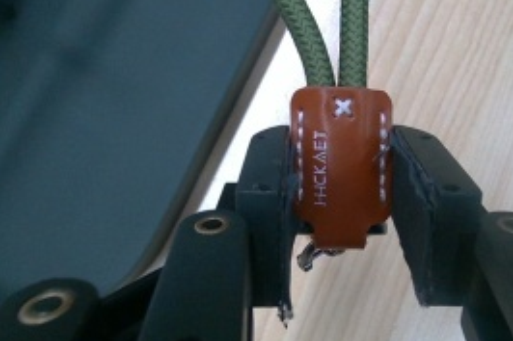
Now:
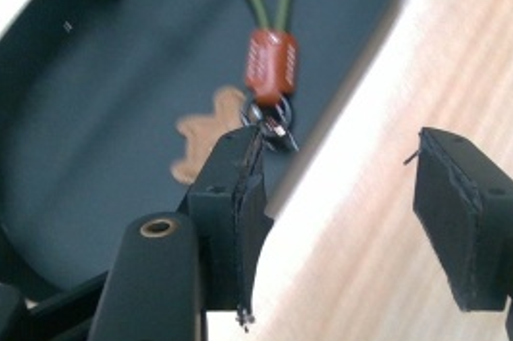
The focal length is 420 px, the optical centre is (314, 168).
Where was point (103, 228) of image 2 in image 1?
[29, 247]
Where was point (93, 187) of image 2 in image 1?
[14, 209]
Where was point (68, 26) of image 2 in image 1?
out of view
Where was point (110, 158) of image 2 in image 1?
[27, 180]
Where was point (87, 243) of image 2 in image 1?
[16, 263]
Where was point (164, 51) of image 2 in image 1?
[66, 67]
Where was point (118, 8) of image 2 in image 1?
[12, 28]
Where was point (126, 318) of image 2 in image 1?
on the gripper
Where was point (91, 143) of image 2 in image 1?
[6, 167]
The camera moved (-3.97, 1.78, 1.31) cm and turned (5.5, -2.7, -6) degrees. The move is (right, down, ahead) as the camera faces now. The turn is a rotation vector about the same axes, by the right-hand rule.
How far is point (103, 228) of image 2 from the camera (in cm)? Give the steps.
In image 1: (29, 247)
Lens distortion: small
Corrected for the turn = (29, 247) rotated by (-5.5, 2.7, 6) degrees = (43, 257)
Shift in x = 43 − 103 = -60 px
Pixels from centre = 43 − 314 = -271 px
Depth = (focal length × move right − pixels from centre × move ahead) ÷ shift = (420 × (-3.97) − (-271) × 1.31) ÷ (-60) = (-1667.4 − (-355.01)) ÷ (-60) = -1312.39 ÷ (-60) = 21.9 cm
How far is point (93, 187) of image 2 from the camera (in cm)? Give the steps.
In image 1: (14, 209)
Lens distortion: small
Corrected for the turn = (14, 209) rotated by (-5.5, 2.7, 6) degrees = (35, 218)
Shift in x = 35 − 93 = -58 px
Pixels from centre = 35 − 314 = -279 px
Depth = (focal length × move right − pixels from centre × move ahead) ÷ shift = (420 × (-3.97) − (-279) × 1.31) ÷ (-58) = (-1667.4 − (-365.49)) ÷ (-58) = -1301.91 ÷ (-58) = 22.4 cm
